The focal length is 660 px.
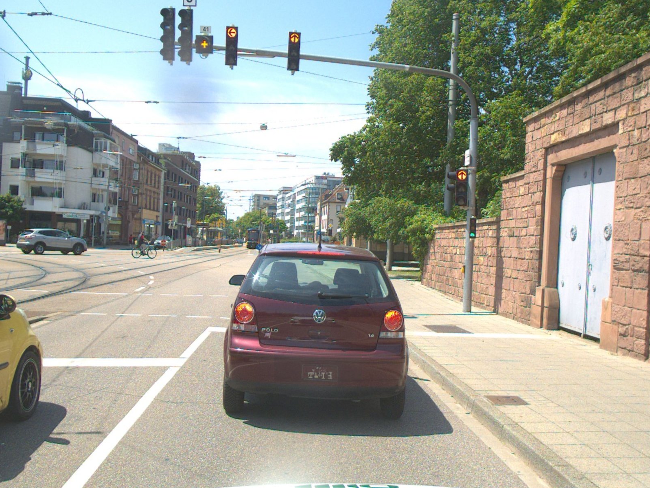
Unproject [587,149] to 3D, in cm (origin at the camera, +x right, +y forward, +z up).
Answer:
(429, 1084, 147)

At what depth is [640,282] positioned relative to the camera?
889cm

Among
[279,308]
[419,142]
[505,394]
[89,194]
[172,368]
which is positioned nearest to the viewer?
[279,308]

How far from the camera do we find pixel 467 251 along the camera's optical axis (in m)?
15.1

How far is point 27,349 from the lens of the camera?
5254mm

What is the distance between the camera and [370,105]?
1159 inches

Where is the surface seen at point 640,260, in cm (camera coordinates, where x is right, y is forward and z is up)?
(422, 891, -20)

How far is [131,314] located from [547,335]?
7.62 metres

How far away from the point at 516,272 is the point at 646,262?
5.19m

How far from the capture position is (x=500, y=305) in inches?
583

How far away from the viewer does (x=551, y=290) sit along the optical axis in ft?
39.8

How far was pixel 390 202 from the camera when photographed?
3946 centimetres

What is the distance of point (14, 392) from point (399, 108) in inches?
792

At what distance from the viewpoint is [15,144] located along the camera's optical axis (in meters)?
69.4

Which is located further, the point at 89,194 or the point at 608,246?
the point at 89,194

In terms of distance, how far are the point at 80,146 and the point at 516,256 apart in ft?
214

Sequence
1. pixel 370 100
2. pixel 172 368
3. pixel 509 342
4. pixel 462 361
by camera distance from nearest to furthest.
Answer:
1. pixel 172 368
2. pixel 462 361
3. pixel 509 342
4. pixel 370 100

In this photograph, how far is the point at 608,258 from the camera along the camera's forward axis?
1047 cm

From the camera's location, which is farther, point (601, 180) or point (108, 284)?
point (108, 284)

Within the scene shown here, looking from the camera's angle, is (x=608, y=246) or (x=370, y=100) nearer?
(x=608, y=246)

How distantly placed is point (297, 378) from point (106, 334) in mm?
5729

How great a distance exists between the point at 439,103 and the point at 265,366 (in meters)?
24.2

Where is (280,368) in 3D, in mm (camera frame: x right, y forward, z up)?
(-355, 5252, -946)
